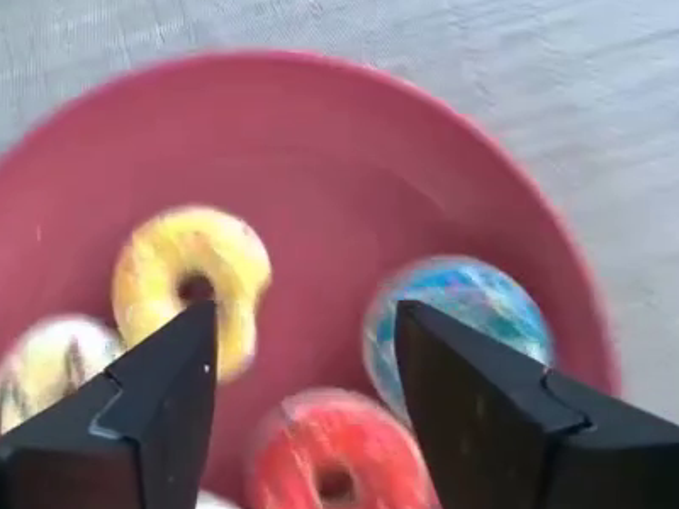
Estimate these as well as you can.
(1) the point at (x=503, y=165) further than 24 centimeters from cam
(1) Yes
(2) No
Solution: (2)
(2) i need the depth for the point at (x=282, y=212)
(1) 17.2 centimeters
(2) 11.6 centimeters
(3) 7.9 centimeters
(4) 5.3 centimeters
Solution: (1)
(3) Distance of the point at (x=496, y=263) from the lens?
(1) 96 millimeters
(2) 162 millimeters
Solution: (2)
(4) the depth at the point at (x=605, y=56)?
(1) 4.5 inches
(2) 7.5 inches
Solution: (2)
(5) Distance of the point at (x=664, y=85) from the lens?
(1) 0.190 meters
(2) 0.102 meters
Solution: (1)
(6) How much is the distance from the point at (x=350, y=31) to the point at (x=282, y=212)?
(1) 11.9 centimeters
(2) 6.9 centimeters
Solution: (2)
